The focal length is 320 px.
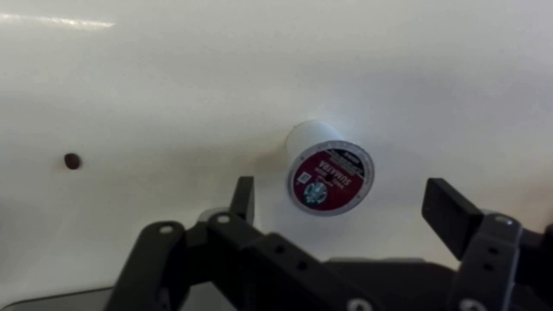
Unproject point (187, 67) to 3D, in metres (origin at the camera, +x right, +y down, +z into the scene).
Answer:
(-0.051, -0.051, 0.179)

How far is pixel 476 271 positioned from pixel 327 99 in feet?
0.44

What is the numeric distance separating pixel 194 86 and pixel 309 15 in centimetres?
7.6

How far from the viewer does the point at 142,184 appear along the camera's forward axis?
0.21 meters

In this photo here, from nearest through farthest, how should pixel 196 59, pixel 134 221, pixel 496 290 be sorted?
pixel 496 290 → pixel 196 59 → pixel 134 221

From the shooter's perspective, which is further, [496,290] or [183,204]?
[183,204]

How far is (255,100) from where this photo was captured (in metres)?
0.19

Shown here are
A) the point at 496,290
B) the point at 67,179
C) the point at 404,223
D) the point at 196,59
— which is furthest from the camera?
the point at 404,223

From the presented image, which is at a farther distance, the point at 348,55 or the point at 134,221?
the point at 134,221

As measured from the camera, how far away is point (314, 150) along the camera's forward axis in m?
0.17

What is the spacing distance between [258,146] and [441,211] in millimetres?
114

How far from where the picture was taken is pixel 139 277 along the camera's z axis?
8.6 centimetres

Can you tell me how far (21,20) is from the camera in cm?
15.8

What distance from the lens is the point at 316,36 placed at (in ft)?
0.59

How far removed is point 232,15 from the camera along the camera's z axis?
169mm

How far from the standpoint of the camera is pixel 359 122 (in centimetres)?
21.0

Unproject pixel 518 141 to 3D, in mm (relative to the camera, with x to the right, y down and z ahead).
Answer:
(177, -11, 234)

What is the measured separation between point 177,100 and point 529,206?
295 millimetres

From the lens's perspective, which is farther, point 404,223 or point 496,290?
point 404,223

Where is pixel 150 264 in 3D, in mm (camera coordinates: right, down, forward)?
(-37, 31, 91)

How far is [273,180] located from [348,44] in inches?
3.98

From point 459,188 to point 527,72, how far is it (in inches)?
3.66

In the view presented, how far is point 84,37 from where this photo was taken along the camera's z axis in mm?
165
